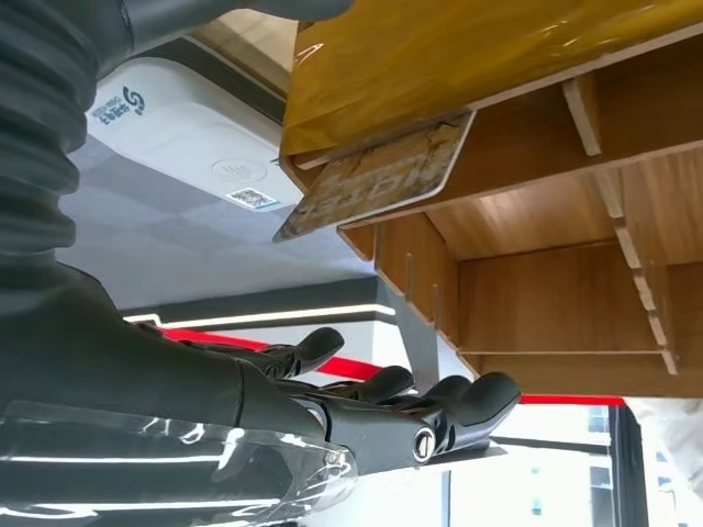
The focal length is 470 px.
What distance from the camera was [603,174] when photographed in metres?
0.137

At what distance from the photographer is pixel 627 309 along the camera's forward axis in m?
0.203

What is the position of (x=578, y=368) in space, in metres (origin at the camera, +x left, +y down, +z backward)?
(-0.116, 0.054, -0.231)

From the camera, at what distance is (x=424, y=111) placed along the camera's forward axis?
0.462 ft

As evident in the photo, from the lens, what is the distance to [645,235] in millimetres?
173

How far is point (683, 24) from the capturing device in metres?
0.100

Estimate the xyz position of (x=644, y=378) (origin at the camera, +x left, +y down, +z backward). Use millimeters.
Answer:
(-139, 55, -211)

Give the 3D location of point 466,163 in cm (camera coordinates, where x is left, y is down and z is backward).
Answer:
(-4.0, -3.5, -16.3)

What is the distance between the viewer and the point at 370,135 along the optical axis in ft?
0.506

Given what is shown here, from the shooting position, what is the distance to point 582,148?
0.448 feet

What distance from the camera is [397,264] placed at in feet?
0.734

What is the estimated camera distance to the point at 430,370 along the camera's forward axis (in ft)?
4.246
